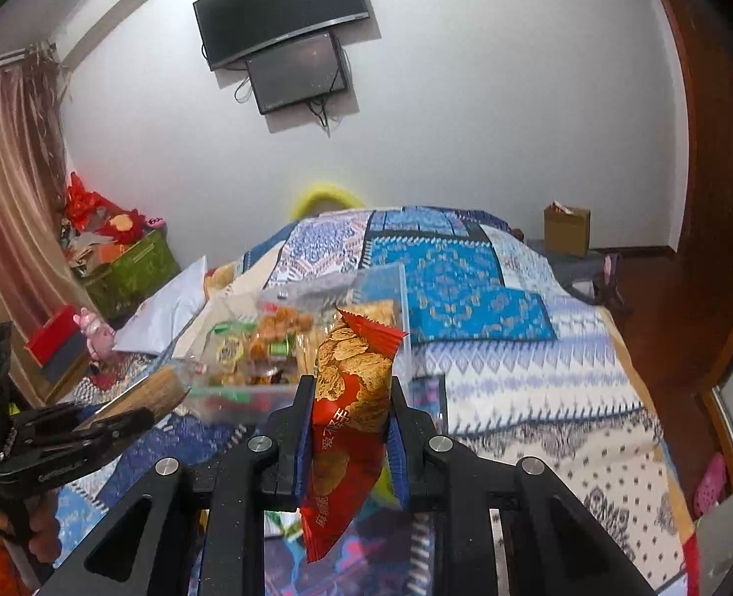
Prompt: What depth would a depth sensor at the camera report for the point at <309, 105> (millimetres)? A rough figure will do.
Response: 1122mm

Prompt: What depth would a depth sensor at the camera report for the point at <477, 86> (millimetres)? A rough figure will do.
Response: 1016mm

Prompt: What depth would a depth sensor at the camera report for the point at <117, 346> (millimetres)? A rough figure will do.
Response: 777mm

